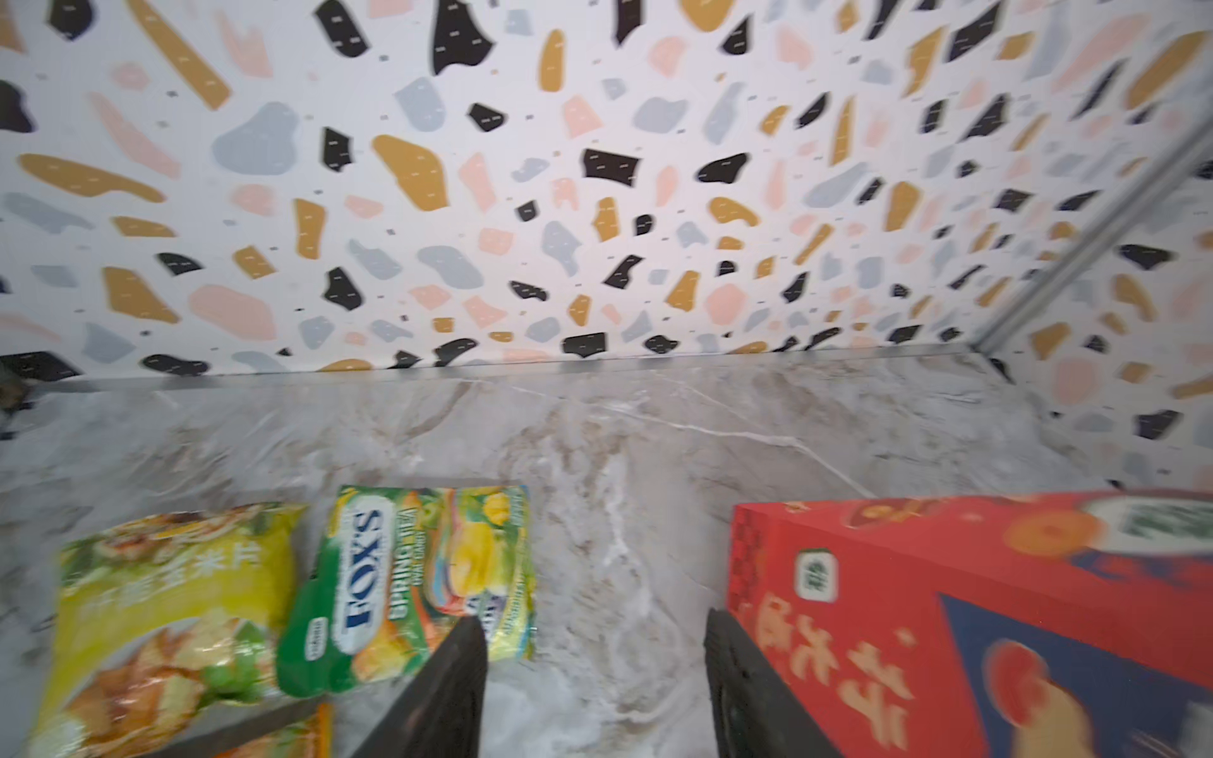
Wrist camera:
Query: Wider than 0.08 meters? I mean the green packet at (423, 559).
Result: yes
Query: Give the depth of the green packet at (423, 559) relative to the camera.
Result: I'd say 29.3 centimeters.
